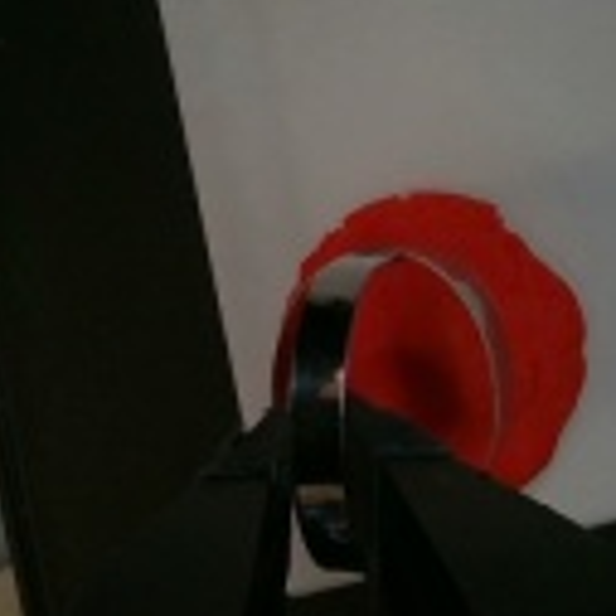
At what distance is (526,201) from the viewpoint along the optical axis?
243 millimetres

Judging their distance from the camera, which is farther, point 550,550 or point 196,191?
point 196,191

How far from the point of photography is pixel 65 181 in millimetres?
290

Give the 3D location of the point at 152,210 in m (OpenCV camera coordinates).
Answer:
(-0.057, -0.027, 0.280)

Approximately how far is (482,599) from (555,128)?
18.1 cm

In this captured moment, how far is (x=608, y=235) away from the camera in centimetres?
23.6

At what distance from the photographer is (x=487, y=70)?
24.5cm

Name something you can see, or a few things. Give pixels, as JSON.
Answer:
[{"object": "round metal cookie cutter", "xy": [341, 298]}, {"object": "dough", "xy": [521, 322]}]

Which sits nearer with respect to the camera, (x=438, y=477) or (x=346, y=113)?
(x=438, y=477)

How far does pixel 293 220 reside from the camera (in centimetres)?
26.4

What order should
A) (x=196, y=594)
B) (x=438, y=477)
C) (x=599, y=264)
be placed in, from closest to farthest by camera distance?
(x=196, y=594) → (x=438, y=477) → (x=599, y=264)

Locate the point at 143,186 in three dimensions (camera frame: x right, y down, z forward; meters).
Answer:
(-0.061, -0.033, 0.281)

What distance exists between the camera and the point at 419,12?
250 mm

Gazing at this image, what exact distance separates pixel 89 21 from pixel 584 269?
0.188 meters

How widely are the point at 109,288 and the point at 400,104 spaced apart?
11.9cm

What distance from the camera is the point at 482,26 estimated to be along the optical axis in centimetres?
24.4

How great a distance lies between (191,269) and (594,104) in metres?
0.140

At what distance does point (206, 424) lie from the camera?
0.276m
